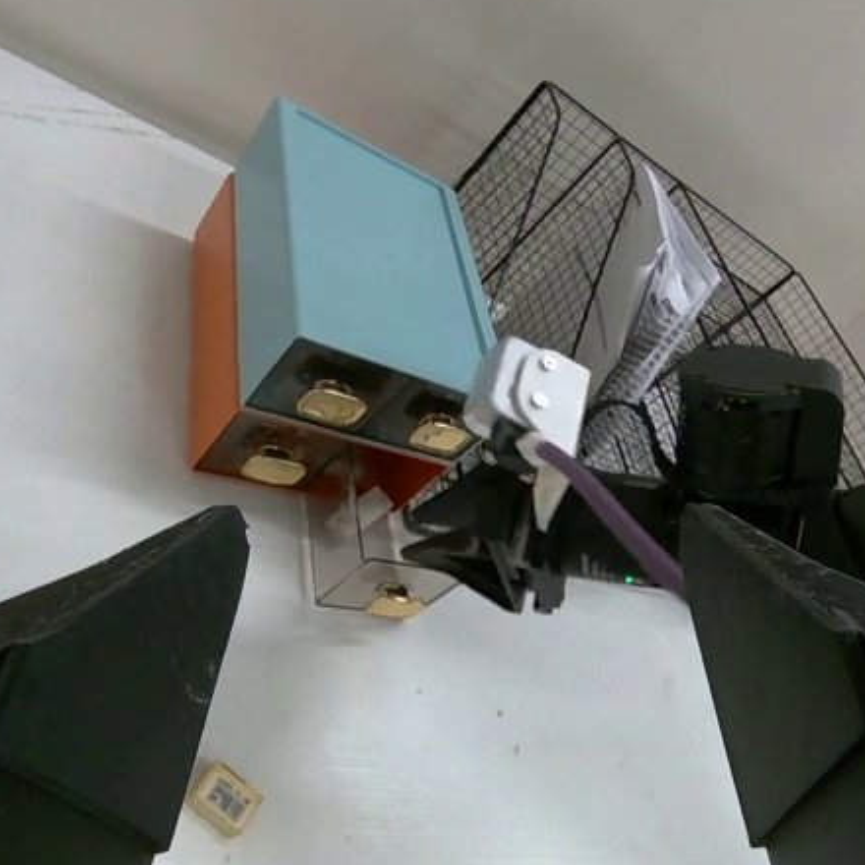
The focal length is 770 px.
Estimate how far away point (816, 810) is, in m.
0.089
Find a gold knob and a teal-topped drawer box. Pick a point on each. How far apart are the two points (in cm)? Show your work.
Gold knob: pixel (392, 602), depth ≈ 48.8 cm
Teal-topped drawer box: pixel (366, 333), depth ≈ 45.2 cm
Gap across the image ≈ 16.6 cm
Depth gap = 48.8 - 45.2 = 3.6 cm
Distance = √(gap across the image² + depth gap²) = √(16.6² + 3.6²) = 17.0 cm
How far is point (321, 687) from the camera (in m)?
0.471
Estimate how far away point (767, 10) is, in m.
0.692
